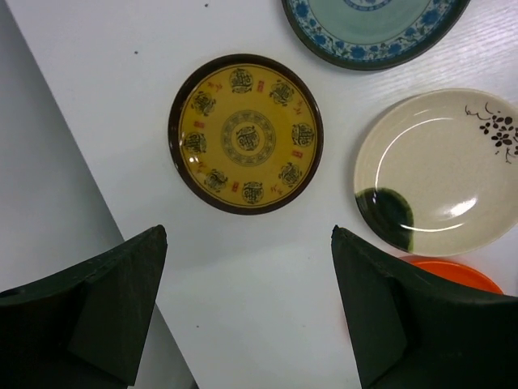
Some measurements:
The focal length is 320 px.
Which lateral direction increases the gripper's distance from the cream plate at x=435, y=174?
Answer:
left
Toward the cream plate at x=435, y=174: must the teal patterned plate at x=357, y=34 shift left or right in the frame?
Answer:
right
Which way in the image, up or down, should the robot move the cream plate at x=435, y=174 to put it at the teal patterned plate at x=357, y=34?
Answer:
up
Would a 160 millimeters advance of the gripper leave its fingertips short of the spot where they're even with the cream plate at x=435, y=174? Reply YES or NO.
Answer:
NO
